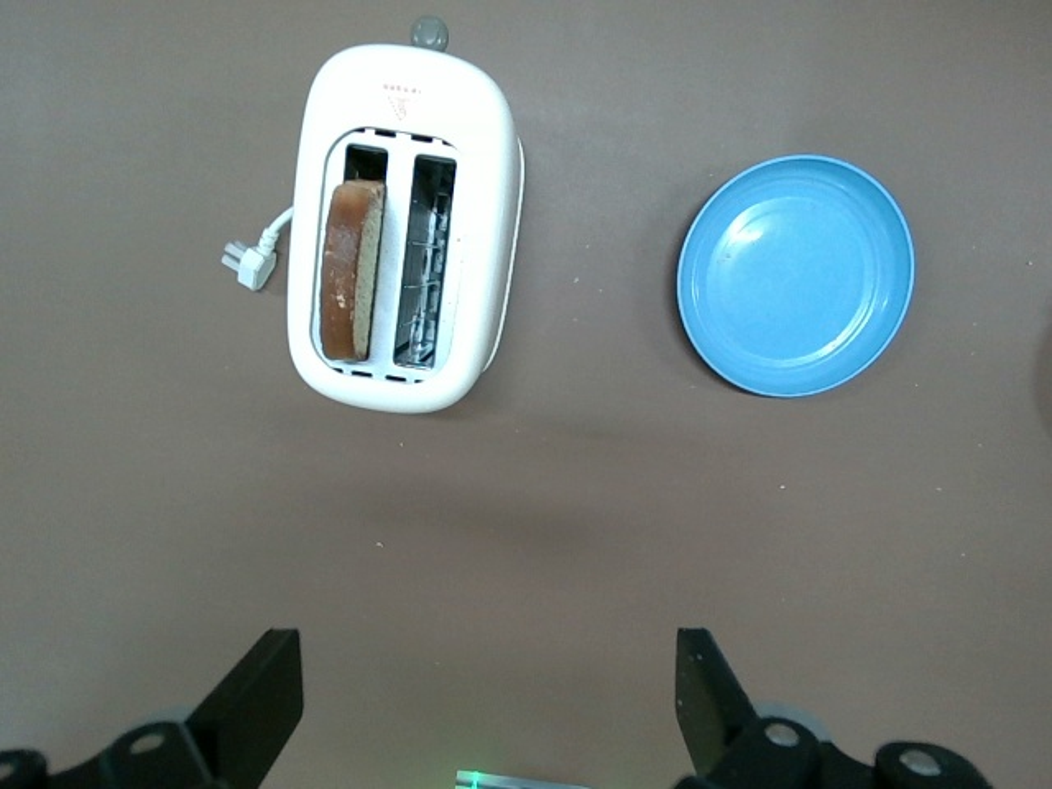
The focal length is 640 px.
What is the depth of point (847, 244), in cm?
53.5
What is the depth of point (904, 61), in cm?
51.5
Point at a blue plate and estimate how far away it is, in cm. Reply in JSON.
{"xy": [794, 286], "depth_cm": 54.4}
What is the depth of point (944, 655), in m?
0.623
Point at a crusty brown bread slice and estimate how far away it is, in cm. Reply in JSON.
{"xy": [355, 212], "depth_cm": 33.9}
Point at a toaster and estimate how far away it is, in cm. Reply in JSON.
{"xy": [411, 119], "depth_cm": 37.3}
